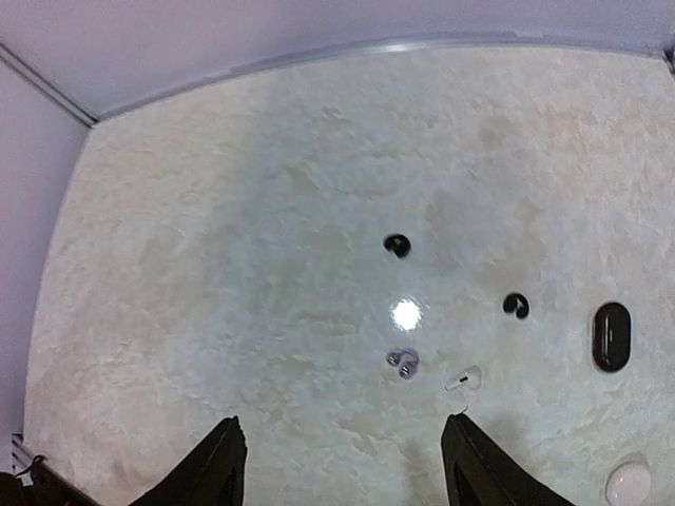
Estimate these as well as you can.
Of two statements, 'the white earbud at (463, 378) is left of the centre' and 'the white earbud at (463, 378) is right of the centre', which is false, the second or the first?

the first

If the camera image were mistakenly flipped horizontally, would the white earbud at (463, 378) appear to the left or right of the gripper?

left

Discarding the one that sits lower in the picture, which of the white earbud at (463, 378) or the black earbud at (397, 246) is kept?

the black earbud

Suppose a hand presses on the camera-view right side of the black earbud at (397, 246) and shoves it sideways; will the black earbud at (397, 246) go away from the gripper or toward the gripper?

toward the gripper

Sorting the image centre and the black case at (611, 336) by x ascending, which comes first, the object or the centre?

the centre

